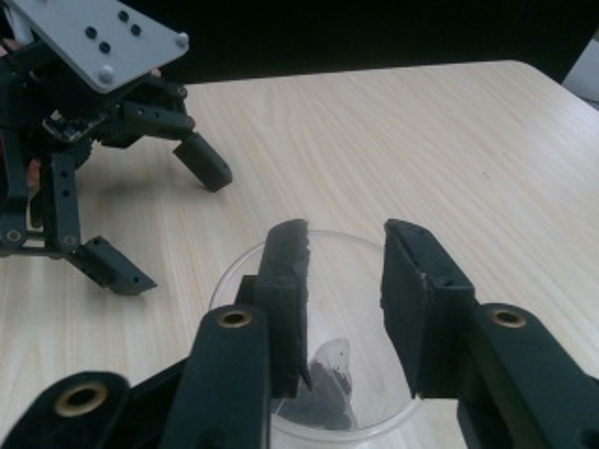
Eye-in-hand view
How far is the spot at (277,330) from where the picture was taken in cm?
7.4 centimeters
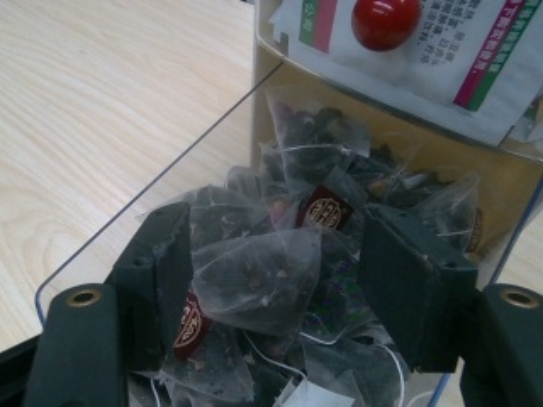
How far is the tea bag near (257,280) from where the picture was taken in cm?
12.9 centimeters
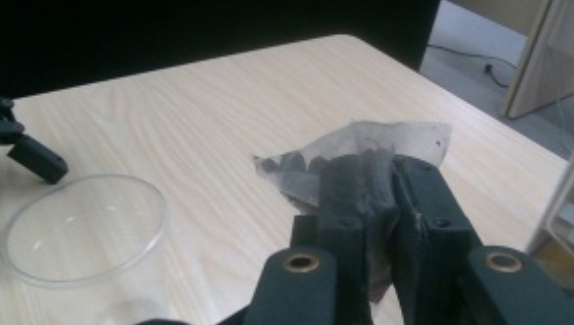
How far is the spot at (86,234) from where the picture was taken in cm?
31.4 centimeters
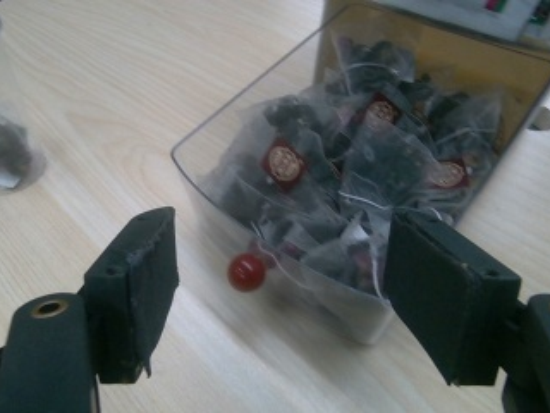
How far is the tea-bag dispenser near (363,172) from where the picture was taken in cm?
19.5 centimeters
